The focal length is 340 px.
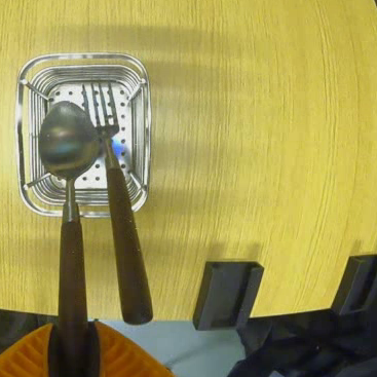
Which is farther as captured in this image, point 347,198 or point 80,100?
point 347,198

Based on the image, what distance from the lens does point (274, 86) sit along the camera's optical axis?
297mm

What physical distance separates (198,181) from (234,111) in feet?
0.25

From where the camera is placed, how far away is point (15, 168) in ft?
0.86

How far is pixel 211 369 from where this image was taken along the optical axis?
122.3 cm

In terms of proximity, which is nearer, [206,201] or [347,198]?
[206,201]

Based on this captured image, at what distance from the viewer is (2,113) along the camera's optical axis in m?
0.25

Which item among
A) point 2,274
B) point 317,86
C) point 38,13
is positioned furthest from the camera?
point 317,86

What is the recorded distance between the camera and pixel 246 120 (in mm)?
295

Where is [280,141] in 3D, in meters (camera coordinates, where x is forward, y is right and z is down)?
(0.304, 0.087, -0.048)

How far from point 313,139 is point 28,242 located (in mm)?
291

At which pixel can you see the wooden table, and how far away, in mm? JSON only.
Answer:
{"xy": [222, 80], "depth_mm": 286}

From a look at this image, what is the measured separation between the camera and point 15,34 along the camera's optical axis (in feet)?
0.80

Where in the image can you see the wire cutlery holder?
[133, 171]

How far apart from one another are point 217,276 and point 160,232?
0.228 feet

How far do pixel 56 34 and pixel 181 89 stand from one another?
0.12 meters

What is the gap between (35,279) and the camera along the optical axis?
11.01 inches

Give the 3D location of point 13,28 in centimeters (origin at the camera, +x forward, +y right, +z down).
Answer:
(24.3, -14.3, -17.1)

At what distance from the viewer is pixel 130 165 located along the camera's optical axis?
278 mm
